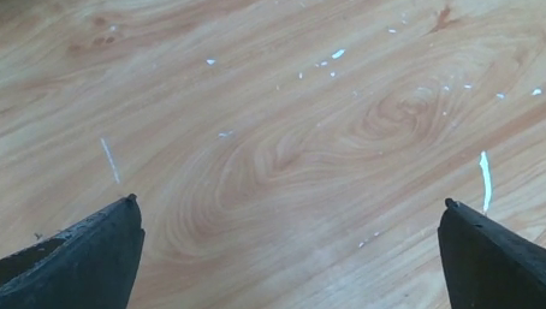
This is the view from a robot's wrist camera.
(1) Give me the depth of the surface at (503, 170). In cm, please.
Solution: 28.5 centimeters
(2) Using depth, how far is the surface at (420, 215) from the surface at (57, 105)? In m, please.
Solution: 0.187 meters
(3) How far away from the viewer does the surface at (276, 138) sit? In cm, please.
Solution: 26.4 centimeters
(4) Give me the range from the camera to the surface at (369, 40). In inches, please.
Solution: 11.5 inches
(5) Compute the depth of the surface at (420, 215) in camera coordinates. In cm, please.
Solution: 26.7 centimeters
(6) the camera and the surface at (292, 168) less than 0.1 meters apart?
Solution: nope
